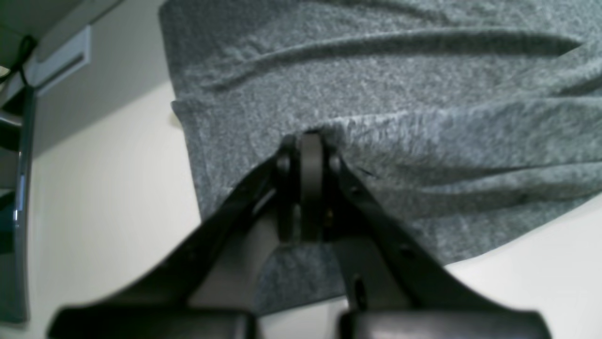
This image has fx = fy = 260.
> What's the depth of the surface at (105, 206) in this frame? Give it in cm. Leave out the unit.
28.9
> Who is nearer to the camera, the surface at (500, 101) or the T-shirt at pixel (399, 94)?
surface at (500, 101)
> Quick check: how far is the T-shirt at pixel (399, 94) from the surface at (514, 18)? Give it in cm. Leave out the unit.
9.7
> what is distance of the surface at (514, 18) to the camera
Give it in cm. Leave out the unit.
18.6
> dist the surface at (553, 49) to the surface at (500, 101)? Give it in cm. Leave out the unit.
7.0
